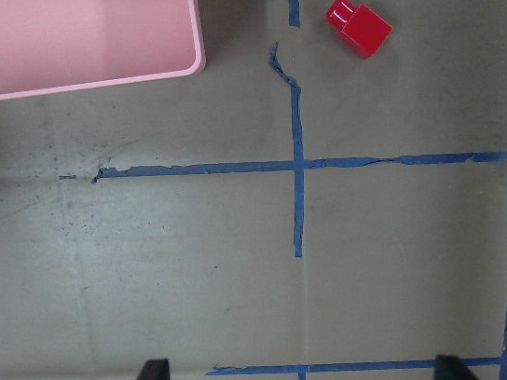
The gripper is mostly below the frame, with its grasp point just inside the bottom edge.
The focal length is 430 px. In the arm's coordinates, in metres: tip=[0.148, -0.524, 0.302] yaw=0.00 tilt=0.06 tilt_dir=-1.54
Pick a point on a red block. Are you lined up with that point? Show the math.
Red block: at (363, 30)
Where the gripper would land: (278, 216)
Gap right in the image ~ 0.079 m
Gap up in the image ~ 0.177 m
Image right, in the arm's axes = (cos(yaw), sin(yaw)) = (cos(0.00), sin(0.00)) = (1.000, 0.000)
Image up, in the arm's axes = (-sin(yaw), cos(yaw)) = (0.000, 1.000)
Move = gap right * image right + gap up * image up = 0.079 * (1.000, 0.000) + 0.177 * (0.000, 1.000) = (0.079, 0.177) m
Goal = tip + move = (0.148, -0.524) + (0.079, 0.177) = (0.227, -0.347) m
Length of the move = sqrt(0.079**2 + 0.177**2) = 0.194 m
Lined up (within 0.02 m)? 0.194 >= 0.02, so no
